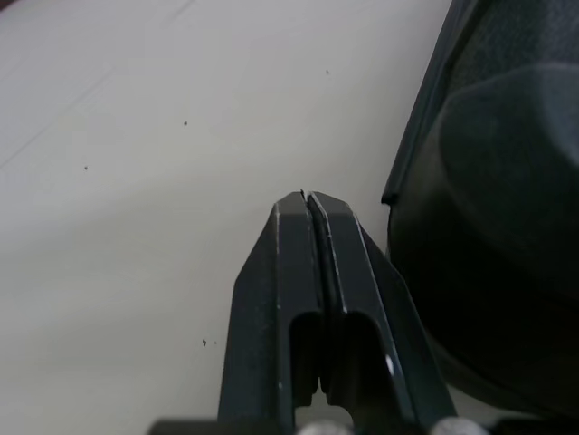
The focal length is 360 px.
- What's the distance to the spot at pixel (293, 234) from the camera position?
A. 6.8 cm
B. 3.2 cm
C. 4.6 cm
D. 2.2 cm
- A
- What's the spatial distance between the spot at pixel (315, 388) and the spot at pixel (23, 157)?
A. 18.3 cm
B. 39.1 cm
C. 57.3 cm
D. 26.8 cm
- A
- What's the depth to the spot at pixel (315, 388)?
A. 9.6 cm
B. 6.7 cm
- B
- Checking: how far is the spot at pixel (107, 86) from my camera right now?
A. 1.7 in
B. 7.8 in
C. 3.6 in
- B
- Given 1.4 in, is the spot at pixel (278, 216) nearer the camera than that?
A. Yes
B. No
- B
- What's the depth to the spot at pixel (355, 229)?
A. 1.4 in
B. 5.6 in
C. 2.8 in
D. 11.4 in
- C
